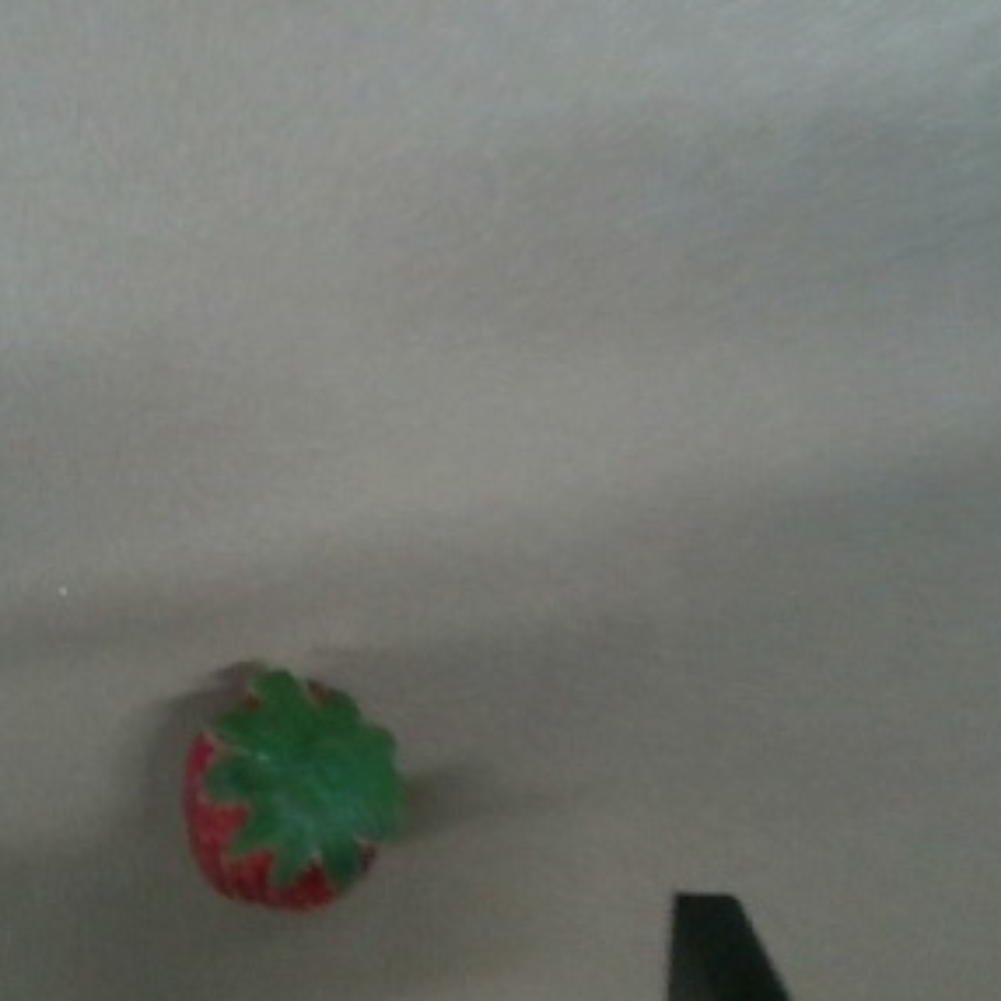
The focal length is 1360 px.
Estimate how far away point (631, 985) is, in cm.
21.3
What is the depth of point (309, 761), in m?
0.185
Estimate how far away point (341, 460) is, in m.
0.194
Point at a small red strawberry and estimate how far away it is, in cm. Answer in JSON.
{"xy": [292, 782], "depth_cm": 18.4}
